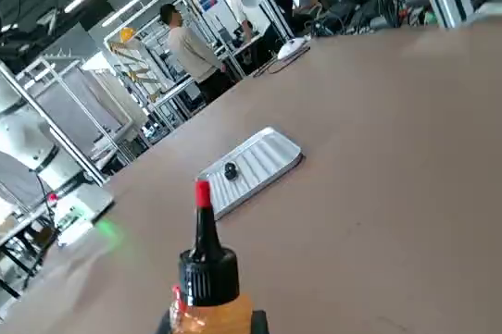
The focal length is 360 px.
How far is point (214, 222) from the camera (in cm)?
13.1
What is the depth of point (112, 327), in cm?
50.3
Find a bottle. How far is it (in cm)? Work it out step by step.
Position in the image: (210, 313)
Opposite edges: (175, 300), (250, 300)
Apparent size = 250 - 175 = 75 px
Real size ≈ 2.8 cm
Depth = focal length × real size / apparent size = 360 × 2.8 / 75 = 13.4 cm
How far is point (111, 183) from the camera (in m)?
1.60
